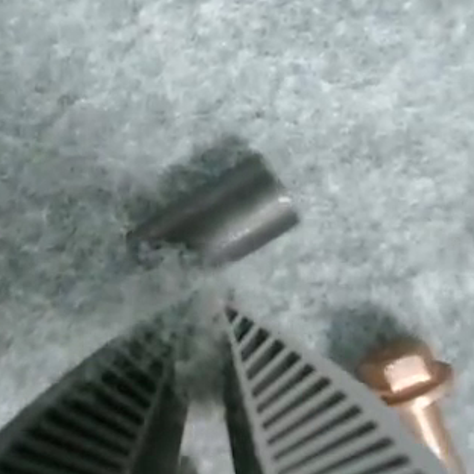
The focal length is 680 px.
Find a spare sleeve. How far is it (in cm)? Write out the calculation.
Pixel: (224, 210)
Opposite edges: (193, 189), (234, 258)
Span in pixels = sqrt((234 - 193)^2 + (258 - 189)^2) = 80 px
True span: about 1.7 cm
Distance = focal length * true span / span in pixels = 680 * 1.7 / 80 = 14.4 cm
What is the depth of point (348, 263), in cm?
15.0
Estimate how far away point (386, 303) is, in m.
0.149
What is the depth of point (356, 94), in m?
0.150
